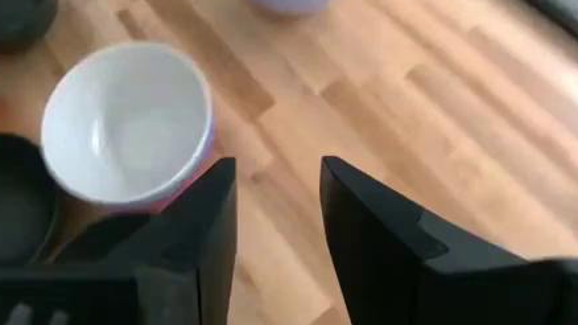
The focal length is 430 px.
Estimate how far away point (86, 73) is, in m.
0.42
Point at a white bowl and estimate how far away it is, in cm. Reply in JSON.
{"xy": [127, 124], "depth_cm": 45.7}
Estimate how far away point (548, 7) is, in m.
0.51
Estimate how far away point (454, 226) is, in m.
0.07
